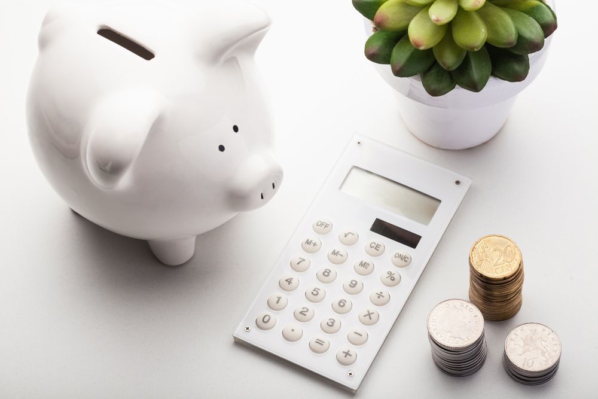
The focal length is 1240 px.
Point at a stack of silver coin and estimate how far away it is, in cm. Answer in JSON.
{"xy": [457, 337], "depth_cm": 50.7}
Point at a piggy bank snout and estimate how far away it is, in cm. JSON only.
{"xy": [255, 182], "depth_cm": 50.8}
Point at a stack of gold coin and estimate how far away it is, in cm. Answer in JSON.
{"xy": [496, 277], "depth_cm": 50.9}
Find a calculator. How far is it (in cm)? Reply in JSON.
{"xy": [353, 261], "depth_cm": 55.7}
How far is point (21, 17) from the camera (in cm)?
64.6
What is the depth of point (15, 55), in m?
0.634
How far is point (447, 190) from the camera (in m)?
0.571
